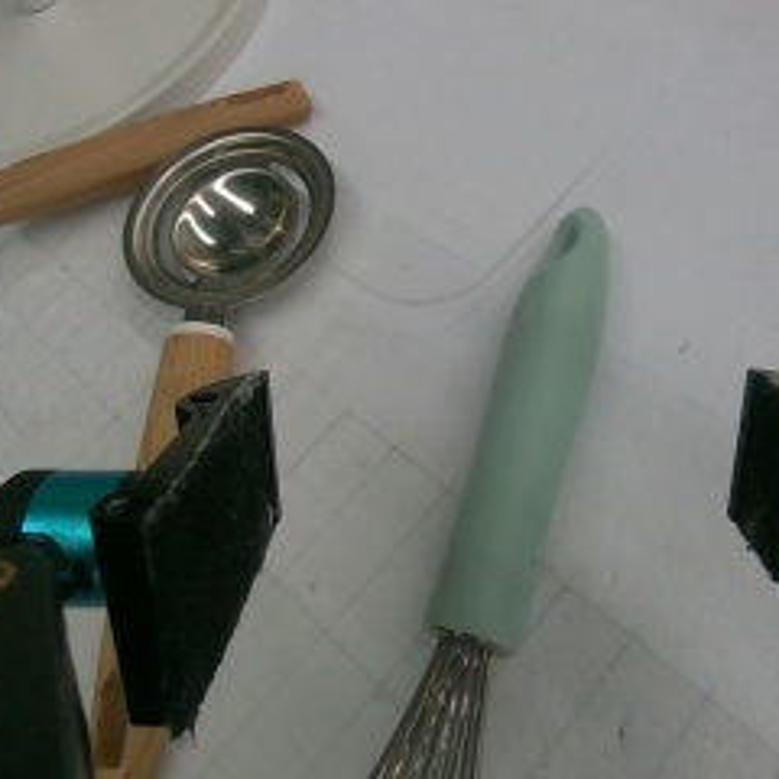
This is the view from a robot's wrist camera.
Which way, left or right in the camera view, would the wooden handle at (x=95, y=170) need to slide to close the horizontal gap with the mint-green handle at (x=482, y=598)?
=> Right
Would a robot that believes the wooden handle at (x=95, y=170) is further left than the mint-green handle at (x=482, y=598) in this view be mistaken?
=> No
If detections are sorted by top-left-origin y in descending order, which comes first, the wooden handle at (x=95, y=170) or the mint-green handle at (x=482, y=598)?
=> The mint-green handle
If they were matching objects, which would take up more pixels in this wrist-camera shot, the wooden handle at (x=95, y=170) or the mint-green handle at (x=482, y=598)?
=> The mint-green handle
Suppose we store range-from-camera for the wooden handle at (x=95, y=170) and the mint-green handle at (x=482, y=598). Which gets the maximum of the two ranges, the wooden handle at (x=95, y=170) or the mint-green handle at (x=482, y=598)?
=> The wooden handle
